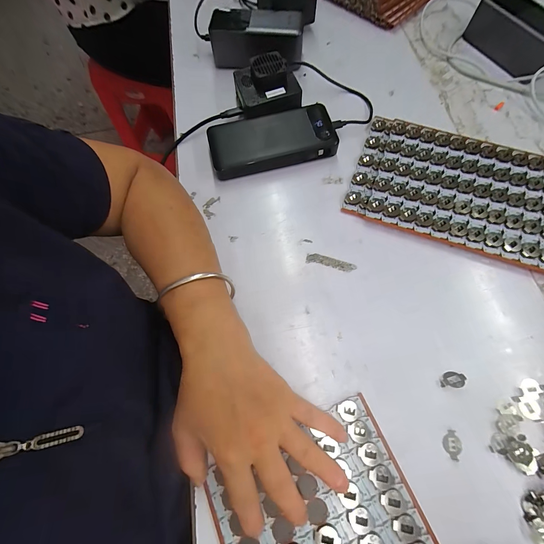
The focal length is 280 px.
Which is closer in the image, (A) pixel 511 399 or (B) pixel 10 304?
(B) pixel 10 304

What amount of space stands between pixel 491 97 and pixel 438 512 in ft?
1.684

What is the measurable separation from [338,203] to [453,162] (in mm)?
153

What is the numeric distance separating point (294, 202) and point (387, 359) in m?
0.202

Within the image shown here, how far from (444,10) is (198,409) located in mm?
724

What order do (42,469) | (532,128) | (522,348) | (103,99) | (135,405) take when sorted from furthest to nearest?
(103,99)
(532,128)
(522,348)
(135,405)
(42,469)

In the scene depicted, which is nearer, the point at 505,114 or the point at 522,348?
the point at 522,348

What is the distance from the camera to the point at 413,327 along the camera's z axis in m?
0.278

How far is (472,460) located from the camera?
23.7 centimetres

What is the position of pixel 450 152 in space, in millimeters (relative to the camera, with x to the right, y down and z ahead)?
(225, -151, 347)

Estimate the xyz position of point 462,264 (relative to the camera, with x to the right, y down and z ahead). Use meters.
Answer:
(0.205, -0.008, 0.295)

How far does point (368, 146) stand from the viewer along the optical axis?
14.29 inches

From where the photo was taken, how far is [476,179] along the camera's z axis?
1.085 feet

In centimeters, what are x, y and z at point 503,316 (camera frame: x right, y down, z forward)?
(23.5, 4.6, 28.0)

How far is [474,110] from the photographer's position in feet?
1.282

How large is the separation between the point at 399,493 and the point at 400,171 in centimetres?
32.9

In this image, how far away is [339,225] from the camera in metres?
0.325

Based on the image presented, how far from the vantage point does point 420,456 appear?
9.50 inches

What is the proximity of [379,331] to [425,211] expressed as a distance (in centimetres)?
15.2

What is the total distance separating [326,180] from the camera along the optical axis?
0.348m

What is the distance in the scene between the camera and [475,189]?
0.325 meters

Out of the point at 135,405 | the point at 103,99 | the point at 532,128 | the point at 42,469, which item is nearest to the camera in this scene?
the point at 42,469

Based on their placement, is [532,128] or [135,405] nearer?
[135,405]
